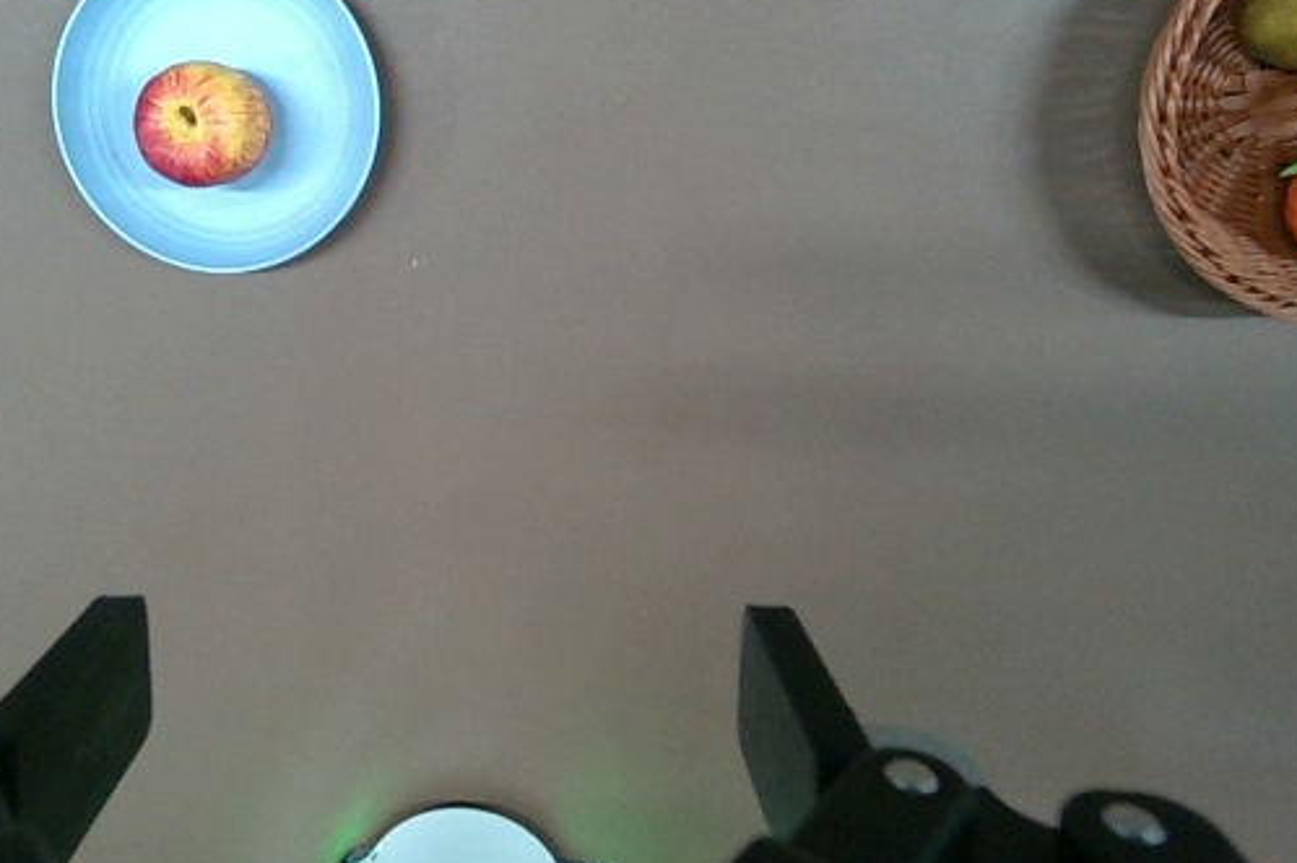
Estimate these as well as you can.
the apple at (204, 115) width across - 0.076 m
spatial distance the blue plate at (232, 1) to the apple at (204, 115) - 0.086 m
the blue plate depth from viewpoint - 0.604 m
